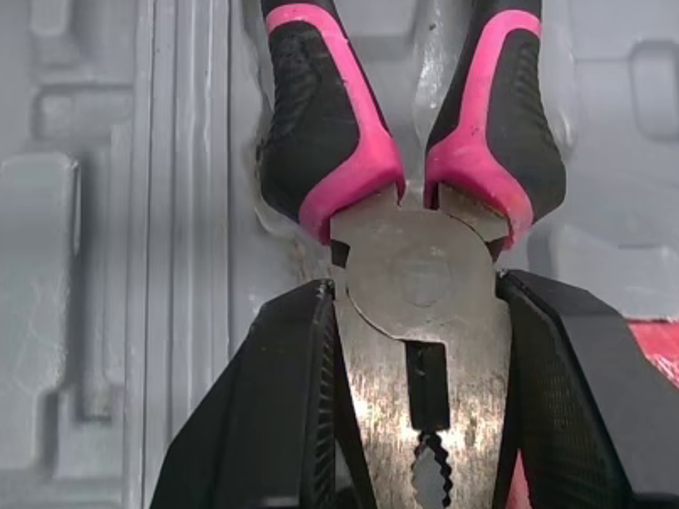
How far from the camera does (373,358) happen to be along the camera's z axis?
0.281 feet

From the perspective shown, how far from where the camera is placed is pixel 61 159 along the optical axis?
5.18 inches

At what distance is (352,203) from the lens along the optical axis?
0.105 meters

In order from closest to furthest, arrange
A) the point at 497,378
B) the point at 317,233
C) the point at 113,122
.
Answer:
1. the point at 497,378
2. the point at 317,233
3. the point at 113,122

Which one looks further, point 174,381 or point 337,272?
point 174,381

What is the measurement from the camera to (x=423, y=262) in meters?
0.093

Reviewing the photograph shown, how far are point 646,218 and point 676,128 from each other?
0.074 ft

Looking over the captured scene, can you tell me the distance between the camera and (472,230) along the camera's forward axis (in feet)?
0.317

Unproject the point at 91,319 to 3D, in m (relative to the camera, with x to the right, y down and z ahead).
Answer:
(-0.049, 0.013, 0.131)

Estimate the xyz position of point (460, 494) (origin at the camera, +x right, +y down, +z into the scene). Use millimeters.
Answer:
(15, 29, 80)

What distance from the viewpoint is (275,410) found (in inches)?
2.64

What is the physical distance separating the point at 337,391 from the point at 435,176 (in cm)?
3.8

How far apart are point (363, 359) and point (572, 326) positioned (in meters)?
0.027

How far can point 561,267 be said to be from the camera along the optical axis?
13.0cm

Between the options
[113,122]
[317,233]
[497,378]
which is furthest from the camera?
[113,122]

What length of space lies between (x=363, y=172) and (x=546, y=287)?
34 mm

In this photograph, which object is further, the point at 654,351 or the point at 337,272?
the point at 654,351

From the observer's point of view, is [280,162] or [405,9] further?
[405,9]

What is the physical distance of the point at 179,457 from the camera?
65 mm

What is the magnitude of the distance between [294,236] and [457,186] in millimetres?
38

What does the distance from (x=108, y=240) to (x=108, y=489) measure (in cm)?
4.8

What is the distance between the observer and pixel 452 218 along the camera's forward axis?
98 mm

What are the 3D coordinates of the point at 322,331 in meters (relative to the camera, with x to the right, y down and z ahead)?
(-0.002, 0.009, 0.077)
